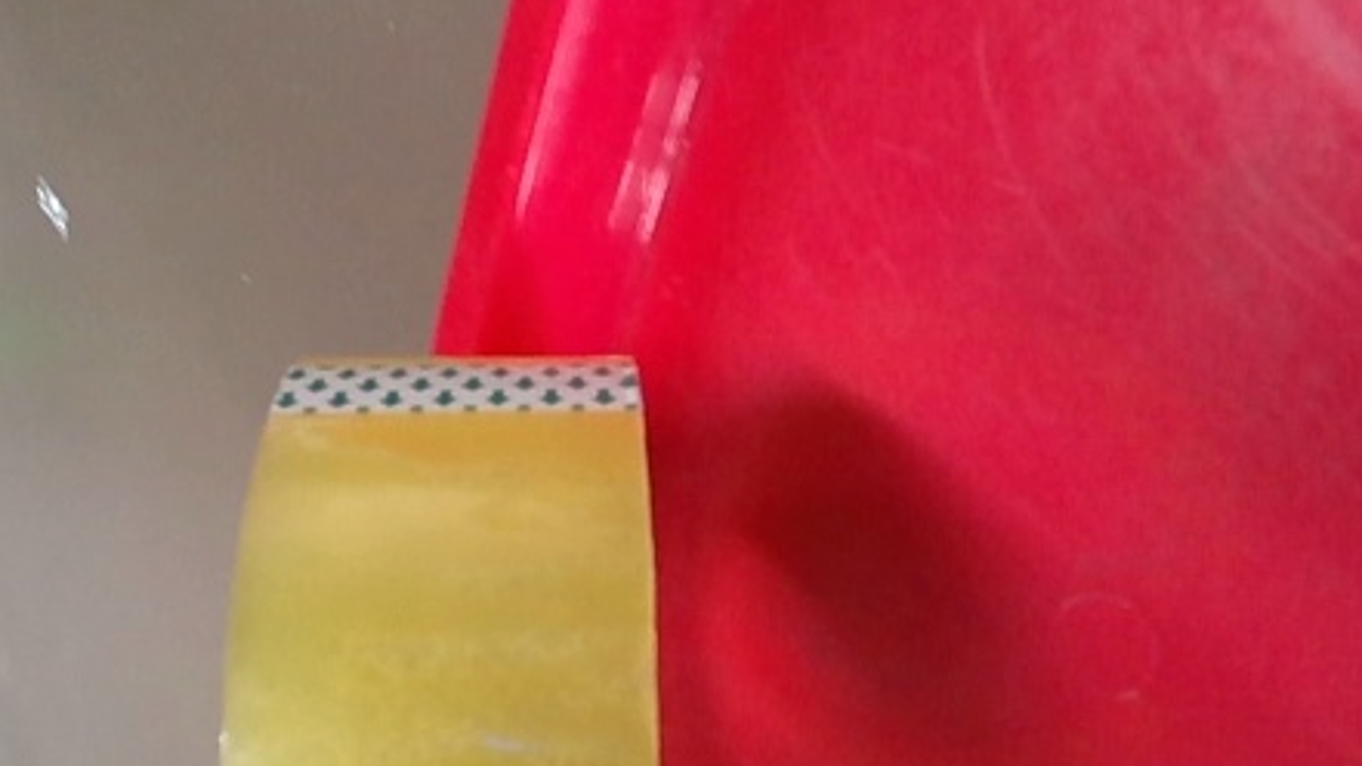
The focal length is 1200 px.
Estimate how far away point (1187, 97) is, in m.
0.154
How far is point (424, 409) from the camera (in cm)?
15.2
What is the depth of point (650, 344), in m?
0.237
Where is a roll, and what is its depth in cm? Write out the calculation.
Pixel: (443, 650)
Opposite edges: (223, 735), (656, 735)
Apparent span = 656 - 223 = 433 px
Actual span ≈ 4.7 cm
Distance = focal length × actual span / apparent span = 1200 × 4.7 / 433 = 13.0 cm
